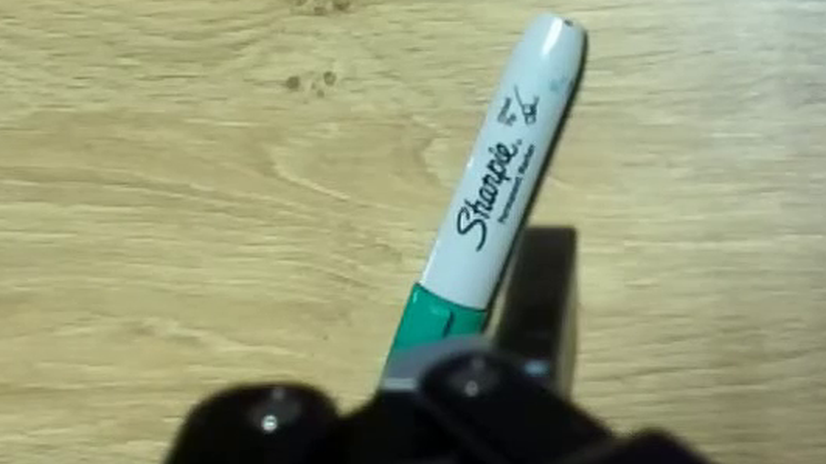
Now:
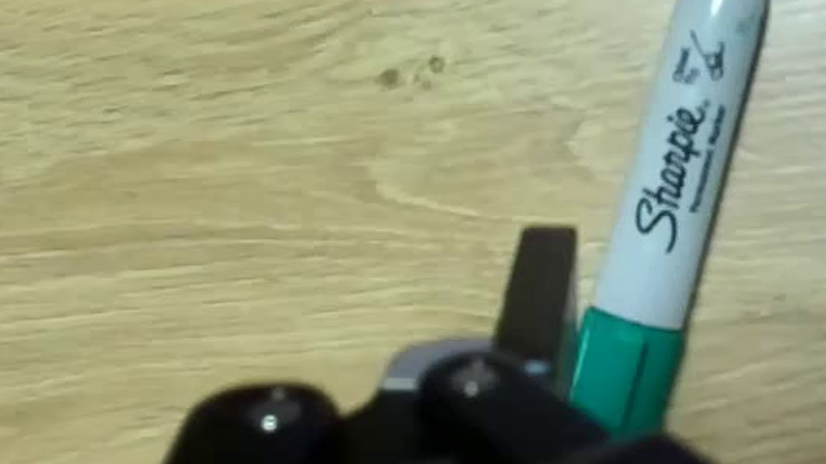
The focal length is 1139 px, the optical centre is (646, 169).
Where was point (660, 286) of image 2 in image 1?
[470, 275]
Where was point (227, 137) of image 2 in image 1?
[165, 112]
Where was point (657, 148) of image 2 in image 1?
[478, 171]
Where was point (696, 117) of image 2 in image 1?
[510, 151]
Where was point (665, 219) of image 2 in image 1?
[478, 225]
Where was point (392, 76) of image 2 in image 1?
[294, 82]
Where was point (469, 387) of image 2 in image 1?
on the gripper
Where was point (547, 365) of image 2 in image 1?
on the gripper
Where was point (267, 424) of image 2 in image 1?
on the gripper
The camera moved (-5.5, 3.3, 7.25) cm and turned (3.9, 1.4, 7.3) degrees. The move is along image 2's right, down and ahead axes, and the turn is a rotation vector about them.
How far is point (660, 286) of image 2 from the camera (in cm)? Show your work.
In image 1: (470, 275)
Lens distortion: small
Corrected for the turn = (470, 275) rotated by (-3.9, -1.4, -7.3) degrees = (460, 378)
Shift in x = 460 - 660 = -200 px
Pixels from centre = 460 - 646 = -186 px
Depth = (focal length * move right - pixels from centre * move ahead) / shift = (1139 * (-5.5) - (-186) * 7.25) / (-200) = (-6264.5 - (-1348.5)) / (-200) = -4916 / (-200) = 24.6 cm
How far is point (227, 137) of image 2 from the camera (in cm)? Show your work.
In image 1: (165, 112)
Lens distortion: small
Corrected for the turn = (165, 112) rotated by (-3.9, -1.4, -7.3) degrees = (133, 253)
Shift in y = 253 - 137 = 116 px
Pixels from centre = 253 - 169 = 84 px
Depth = (focal length * move down - pixels from centre * move ahead) / shift = (1139 * 3.3 - 84 * 7.25) / 116 = (3758.7 - 609) / 116 = 3149.7 / 116 = 27.2 cm
